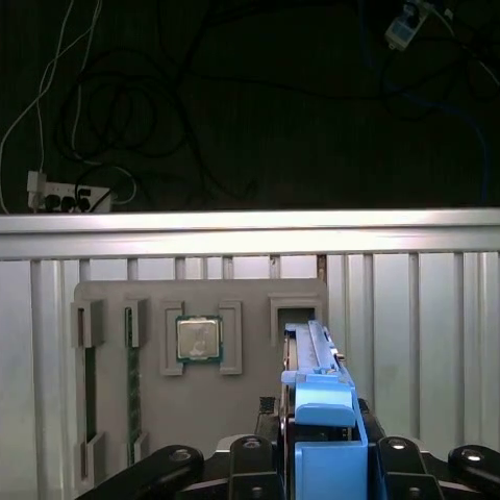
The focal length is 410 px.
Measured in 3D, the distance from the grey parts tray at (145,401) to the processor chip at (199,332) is 8 cm.
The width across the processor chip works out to 3 cm.
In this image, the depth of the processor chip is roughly 33 cm.
